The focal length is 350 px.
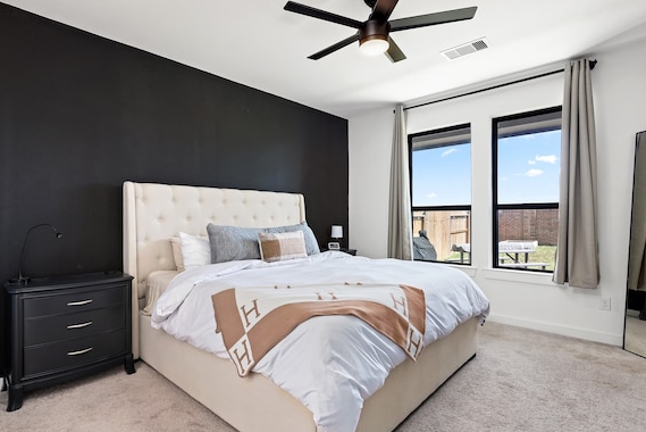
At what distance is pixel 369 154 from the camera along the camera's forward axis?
5.06 m

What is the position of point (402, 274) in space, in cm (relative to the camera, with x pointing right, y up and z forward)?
(56, -41, 244)

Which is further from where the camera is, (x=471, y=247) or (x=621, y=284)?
(x=471, y=247)

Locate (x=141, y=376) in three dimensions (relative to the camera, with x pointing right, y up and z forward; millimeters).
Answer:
(-1337, -1181, 2476)

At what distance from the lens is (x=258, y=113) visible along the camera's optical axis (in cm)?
405

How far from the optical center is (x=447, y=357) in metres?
2.37

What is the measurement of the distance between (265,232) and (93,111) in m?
1.72

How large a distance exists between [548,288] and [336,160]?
3.04m

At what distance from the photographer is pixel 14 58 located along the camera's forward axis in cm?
239

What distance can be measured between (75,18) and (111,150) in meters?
0.98

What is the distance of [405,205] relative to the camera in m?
4.53

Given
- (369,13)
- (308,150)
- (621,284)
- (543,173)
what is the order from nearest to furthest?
(369,13)
(621,284)
(543,173)
(308,150)

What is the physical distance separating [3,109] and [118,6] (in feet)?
3.53

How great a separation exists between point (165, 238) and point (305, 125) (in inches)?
97.9

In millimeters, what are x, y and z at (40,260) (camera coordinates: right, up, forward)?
(-2077, -329, 2464)

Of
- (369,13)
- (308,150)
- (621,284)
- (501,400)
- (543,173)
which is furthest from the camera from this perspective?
(308,150)

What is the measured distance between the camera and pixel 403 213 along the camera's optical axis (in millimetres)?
4526

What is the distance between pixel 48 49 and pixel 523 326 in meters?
5.00

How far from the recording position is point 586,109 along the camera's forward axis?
328cm

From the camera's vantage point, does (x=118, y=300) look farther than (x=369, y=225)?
No

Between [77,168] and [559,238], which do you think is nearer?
[77,168]

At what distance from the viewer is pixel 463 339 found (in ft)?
8.56

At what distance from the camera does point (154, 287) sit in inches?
103
